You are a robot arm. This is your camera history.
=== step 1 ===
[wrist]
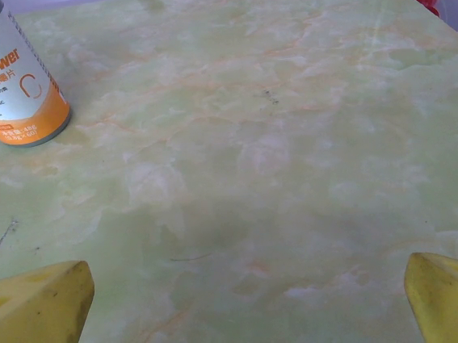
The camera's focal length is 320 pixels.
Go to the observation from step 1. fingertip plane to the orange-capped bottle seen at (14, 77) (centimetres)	11.8
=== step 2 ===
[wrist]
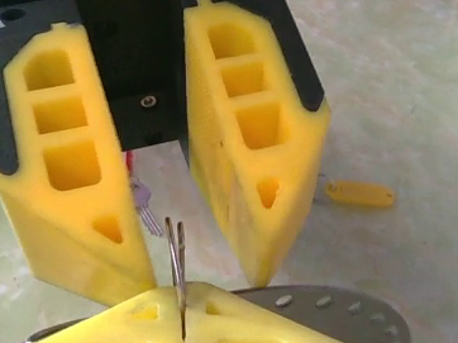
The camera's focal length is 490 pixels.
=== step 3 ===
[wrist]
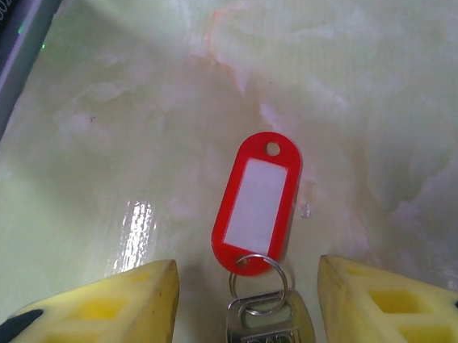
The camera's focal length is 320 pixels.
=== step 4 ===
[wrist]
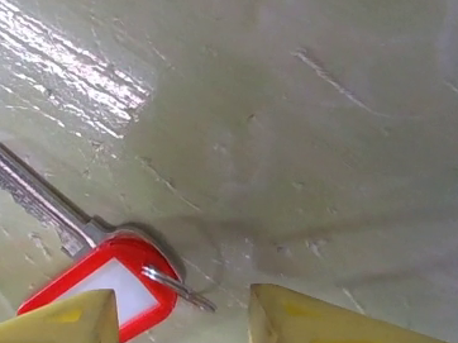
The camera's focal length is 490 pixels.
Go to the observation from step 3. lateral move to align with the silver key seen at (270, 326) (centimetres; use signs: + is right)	0.7
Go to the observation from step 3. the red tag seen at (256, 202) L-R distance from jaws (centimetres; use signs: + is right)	0.3
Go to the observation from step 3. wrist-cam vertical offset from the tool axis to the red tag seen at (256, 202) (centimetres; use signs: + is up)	1.4
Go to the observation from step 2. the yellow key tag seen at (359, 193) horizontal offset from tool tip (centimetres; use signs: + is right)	13.5
